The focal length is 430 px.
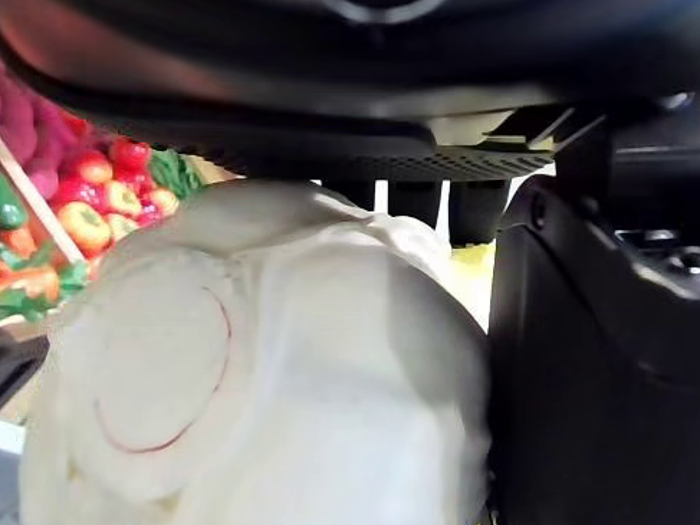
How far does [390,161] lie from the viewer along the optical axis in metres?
0.08

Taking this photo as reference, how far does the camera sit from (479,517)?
0.238 feet

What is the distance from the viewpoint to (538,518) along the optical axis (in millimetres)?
63

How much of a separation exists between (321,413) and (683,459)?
45 millimetres

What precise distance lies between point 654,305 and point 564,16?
3.0 centimetres

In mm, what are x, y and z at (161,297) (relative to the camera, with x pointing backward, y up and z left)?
(-73, -6, 31)

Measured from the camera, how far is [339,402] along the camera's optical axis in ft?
0.21

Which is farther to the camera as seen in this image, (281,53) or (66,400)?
(66,400)

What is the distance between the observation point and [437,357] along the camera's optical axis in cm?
6.9

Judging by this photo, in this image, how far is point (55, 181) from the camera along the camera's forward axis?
0.65 metres

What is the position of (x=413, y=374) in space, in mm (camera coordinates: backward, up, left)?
(-68, -18, -10)

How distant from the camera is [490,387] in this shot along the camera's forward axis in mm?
74

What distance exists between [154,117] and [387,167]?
0.04 metres

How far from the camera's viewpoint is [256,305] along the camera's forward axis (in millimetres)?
67

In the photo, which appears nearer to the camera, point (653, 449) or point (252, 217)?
point (653, 449)

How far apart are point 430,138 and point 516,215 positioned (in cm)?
1.8

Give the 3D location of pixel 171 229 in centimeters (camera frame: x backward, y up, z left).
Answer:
(-8.0, 0.6, 3.2)

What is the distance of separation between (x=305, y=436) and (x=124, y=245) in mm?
49

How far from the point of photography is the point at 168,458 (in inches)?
2.59

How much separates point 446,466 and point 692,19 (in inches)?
2.56
